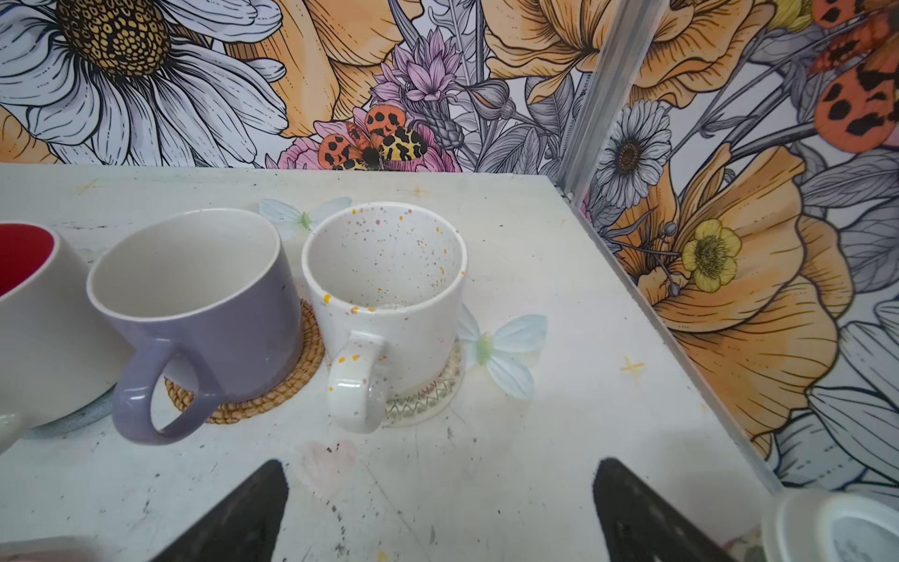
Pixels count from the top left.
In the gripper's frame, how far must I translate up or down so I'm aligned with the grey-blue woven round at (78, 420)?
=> The gripper should go 6.2 centimeters down.
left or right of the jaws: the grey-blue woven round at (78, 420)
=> It's left for the grey-blue woven round at (78, 420).
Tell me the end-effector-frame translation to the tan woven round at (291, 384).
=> Using the gripper's own axes, the move from the fingertips to the tan woven round at (291, 384) is 10.6 centimeters left, 6.3 centimeters down and 10.7 centimeters forward.
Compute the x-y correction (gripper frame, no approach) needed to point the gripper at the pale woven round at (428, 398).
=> It's 1.0 centimeters left and 7.2 centimeters down in the gripper's frame.
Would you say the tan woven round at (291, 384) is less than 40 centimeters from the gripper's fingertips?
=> Yes
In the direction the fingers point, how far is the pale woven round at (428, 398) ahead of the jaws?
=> 10.4 centimeters more.
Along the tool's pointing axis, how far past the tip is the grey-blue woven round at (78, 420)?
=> Close to 7.5 centimeters.
